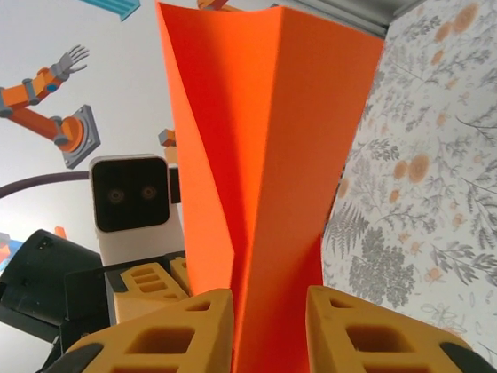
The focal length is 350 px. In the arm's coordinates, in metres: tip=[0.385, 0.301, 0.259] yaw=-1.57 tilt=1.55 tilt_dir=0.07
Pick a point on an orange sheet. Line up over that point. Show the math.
Orange sheet: pixel (270, 84)
Where the gripper would land: (270, 304)
Offset right in the picture ≈ 0.051 m
Offset up in the picture ≈ 0.014 m
Picture right, in the arm's axes = (cos(yaw), sin(yaw)) = (cos(-1.57), sin(-1.57)) = (0.001, -1.000)
Picture up, in the arm's axes = (-sin(yaw), cos(yaw)) = (1.000, 0.001)
Move = offset right × picture right + offset up × picture up = 0.051 × (0.001, -1.000) + 0.014 × (1.000, 0.001) = (0.014, -0.051) m
New position = tip + move = (0.385, 0.301) + (0.014, -0.051) = (0.399, 0.250) m
Length of the move = √(0.014² + (-0.051)²) = 0.053 m
Lined up already (within 0.02 m)? 0.053 ≥ 0.02, so no
